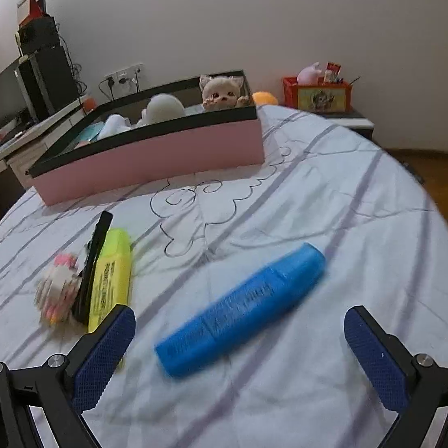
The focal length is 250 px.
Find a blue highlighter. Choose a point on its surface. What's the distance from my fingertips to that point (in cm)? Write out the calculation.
Where the fingertips would meet: at (239, 305), depth ≈ 12.9 cm
Blue highlighter: at (243, 308), depth ≈ 11.8 cm
Ahead = object depth − fingertip depth = 11.8 − 12.9 = -1.1 cm
Right of the fingertips ≈ 0.2 cm
Down from the fingertips ≈ -0.2 cm
Total distance = √(ahead² + right² + down²) = √((-1.1)² + 0.2² + (-0.2)²) = 1.1 cm
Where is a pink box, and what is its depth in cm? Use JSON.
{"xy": [153, 157], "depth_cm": 22.3}
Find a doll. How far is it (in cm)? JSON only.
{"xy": [222, 92], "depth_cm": 22.0}
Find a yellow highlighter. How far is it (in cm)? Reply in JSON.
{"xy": [110, 273], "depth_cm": 14.6}
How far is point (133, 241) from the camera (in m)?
0.180
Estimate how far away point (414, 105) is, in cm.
118.5
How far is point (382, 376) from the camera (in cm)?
6.8
